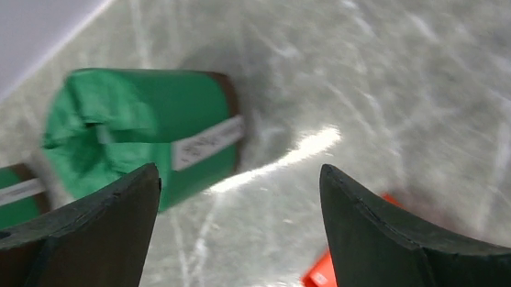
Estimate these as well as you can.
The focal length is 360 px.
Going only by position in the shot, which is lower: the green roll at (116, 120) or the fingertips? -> the fingertips
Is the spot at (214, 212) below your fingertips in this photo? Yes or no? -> yes
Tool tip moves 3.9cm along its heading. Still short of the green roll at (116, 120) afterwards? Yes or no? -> yes
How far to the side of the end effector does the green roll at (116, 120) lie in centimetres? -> 8.0cm to the left
